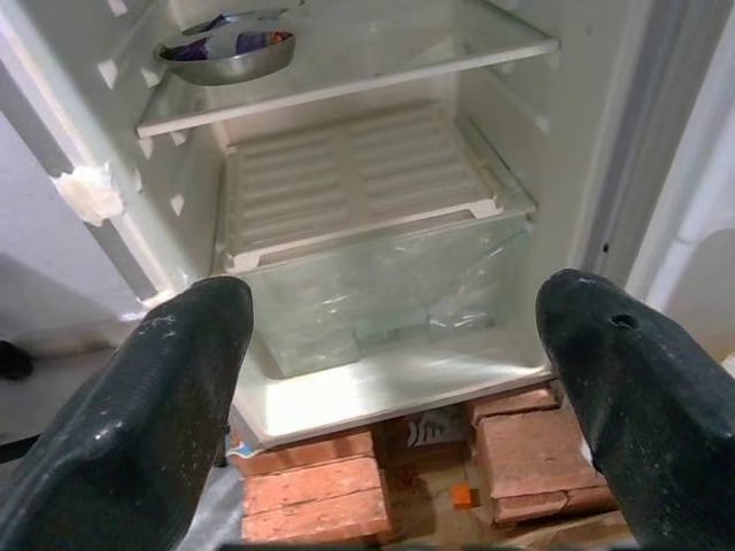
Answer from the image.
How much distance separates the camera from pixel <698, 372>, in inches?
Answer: It's 2.4 in away.
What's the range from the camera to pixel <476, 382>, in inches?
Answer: The depth is 25.0 in.
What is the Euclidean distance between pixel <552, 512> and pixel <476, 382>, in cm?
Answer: Best guess: 20.6 cm.
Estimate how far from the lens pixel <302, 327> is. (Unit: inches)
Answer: Looks like 24.4 in.
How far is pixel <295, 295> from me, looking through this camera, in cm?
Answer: Looks like 57.0 cm.
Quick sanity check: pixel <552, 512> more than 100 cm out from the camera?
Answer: no
